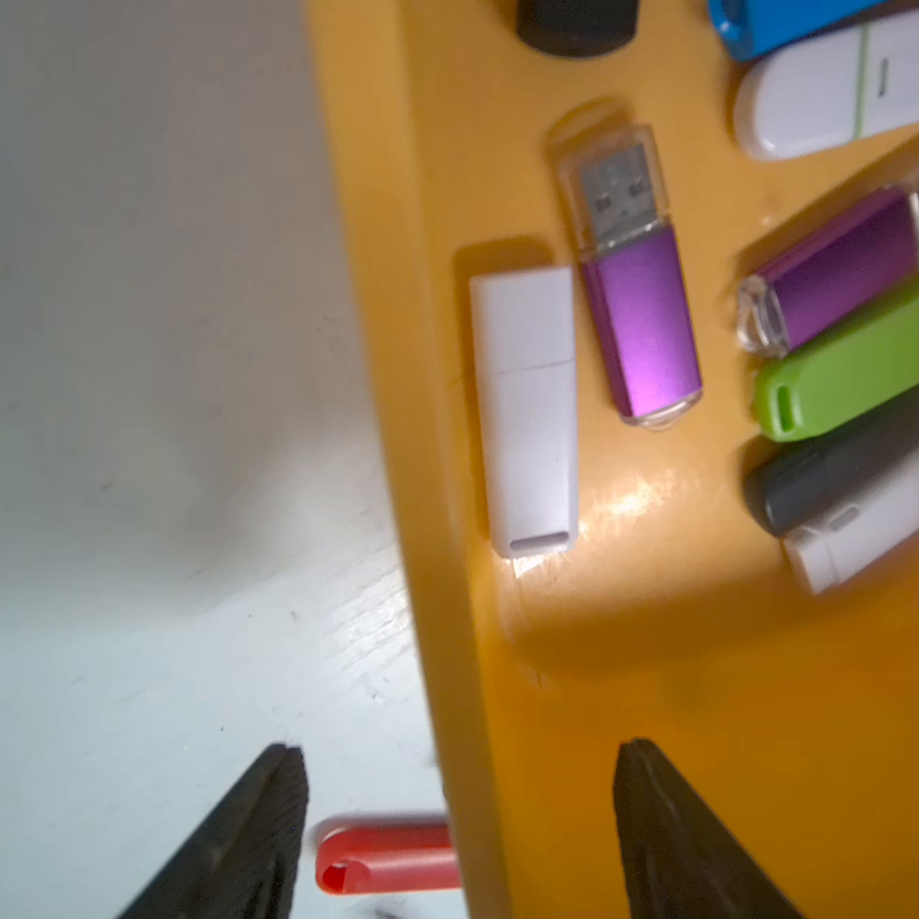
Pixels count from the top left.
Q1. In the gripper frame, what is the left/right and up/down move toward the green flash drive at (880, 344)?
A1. 8.6 centimetres to the right; 6.0 centimetres up

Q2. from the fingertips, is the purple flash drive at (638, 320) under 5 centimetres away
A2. No

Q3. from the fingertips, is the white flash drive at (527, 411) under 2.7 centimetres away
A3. No

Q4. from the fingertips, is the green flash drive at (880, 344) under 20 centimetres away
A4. Yes

